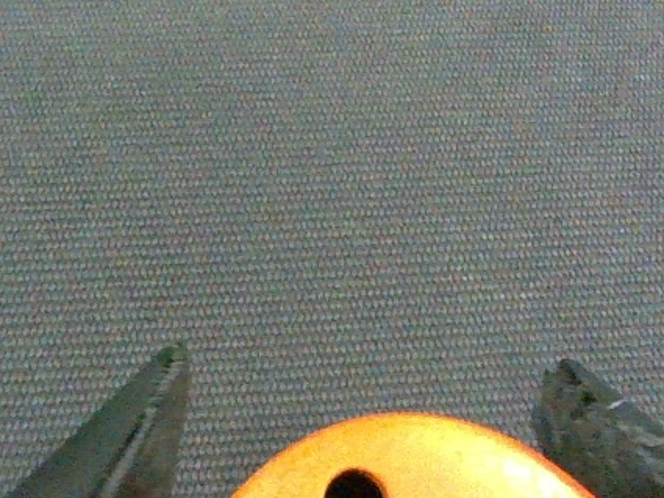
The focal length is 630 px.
The camera sees the spot at pixel (x=91, y=216) at a depth of 135 mm.
The z-distance from the camera to the spot at pixel (x=22, y=437) is 118 mm.
The camera's distance to the spot at pixel (x=369, y=242) comes out to 139 mm.
The camera sees the spot at pixel (x=105, y=52) at a depth of 151 mm.
